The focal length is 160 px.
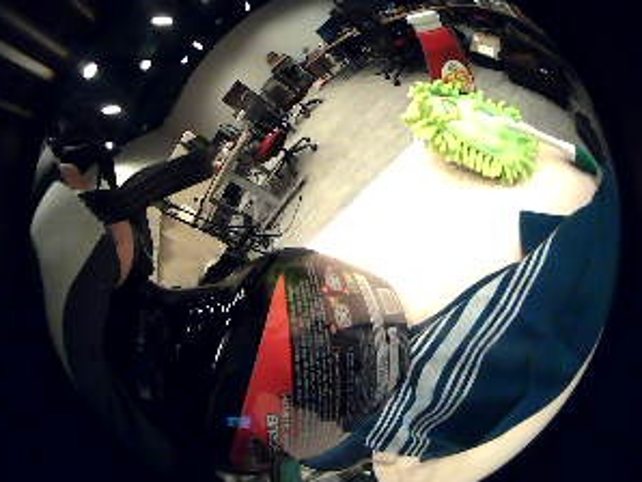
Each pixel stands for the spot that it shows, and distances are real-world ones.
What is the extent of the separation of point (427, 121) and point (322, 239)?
0.238 meters

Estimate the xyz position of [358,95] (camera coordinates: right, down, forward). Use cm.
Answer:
(48.1, -186.7, 157.4)

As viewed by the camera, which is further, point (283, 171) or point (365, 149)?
point (283, 171)

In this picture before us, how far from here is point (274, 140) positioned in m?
1.481

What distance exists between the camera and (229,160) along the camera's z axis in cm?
113.7

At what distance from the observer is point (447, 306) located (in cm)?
13.0

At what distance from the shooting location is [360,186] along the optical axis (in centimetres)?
113.2

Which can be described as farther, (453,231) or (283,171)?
(283,171)

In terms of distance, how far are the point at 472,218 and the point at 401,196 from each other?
0.101 meters

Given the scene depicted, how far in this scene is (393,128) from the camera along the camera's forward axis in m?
1.058

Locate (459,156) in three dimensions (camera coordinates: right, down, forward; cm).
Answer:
(14.6, -8.8, 12.1)

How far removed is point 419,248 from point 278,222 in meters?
1.652

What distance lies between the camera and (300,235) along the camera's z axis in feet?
4.578

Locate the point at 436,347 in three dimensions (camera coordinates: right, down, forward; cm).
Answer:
(9.3, 8.9, 9.9)

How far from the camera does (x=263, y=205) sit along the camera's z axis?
2077 millimetres

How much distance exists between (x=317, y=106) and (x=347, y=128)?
1450 mm

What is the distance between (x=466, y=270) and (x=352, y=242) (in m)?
0.157

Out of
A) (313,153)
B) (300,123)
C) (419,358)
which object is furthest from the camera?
(300,123)

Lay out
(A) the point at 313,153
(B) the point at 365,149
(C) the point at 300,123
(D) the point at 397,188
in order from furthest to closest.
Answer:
(C) the point at 300,123, (A) the point at 313,153, (B) the point at 365,149, (D) the point at 397,188

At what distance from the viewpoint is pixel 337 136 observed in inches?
60.69

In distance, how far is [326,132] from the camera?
5.665 feet

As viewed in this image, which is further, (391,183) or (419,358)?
(391,183)

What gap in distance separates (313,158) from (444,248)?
1.824 meters
